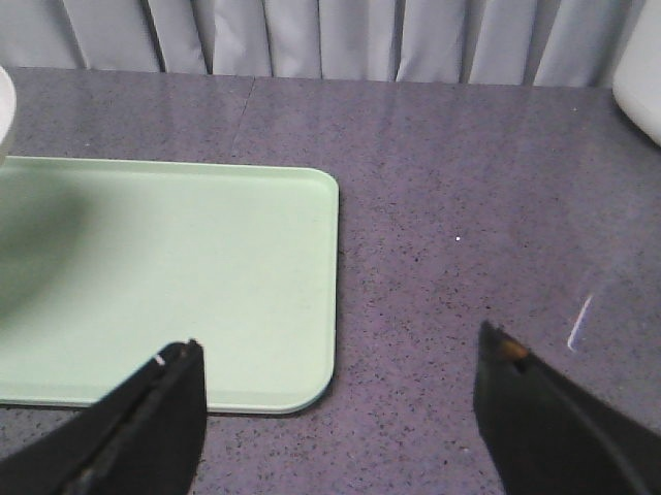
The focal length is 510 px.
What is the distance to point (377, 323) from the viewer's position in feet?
1.228

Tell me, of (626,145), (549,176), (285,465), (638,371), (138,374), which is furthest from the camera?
(626,145)

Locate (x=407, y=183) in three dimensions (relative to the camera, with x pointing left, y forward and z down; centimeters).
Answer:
(-8.1, 51.3, -5.3)

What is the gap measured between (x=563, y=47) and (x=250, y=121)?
0.414 m

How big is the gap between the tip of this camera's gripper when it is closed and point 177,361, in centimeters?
3.7

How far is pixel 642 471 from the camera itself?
0.207 ft

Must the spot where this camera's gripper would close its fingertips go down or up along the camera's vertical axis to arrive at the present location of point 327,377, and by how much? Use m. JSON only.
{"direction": "down", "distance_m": 0.059}

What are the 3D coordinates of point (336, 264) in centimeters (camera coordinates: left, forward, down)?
(-0.7, 41.3, 2.4)

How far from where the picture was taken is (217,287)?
0.396m

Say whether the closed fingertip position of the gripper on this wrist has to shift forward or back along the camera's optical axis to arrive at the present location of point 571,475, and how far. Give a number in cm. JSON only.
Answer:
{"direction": "back", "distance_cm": 4.3}

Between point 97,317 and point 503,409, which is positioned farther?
point 97,317

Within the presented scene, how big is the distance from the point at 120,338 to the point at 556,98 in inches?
23.38

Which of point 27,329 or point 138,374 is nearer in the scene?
point 138,374

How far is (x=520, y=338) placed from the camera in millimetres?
366

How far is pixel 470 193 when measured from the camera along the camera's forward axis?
501 millimetres

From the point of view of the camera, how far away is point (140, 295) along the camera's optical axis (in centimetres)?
38.7

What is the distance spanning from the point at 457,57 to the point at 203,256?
0.450 metres

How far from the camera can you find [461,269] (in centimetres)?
42.0

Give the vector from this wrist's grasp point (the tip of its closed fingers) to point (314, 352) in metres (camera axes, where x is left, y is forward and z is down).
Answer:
(0.012, 0.234, 0.049)

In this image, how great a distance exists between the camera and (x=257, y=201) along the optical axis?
0.479 m

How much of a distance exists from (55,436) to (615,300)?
415 mm

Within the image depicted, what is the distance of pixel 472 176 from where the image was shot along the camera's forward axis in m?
0.523

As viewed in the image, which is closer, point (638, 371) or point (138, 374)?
point (138, 374)

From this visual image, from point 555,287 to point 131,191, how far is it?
0.384m

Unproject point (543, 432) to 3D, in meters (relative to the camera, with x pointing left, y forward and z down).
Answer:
(-0.035, 0.083, 0.032)

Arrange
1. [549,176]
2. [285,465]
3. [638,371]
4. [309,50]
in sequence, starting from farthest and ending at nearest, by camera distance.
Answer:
[309,50] > [549,176] > [638,371] > [285,465]

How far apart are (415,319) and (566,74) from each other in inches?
19.14
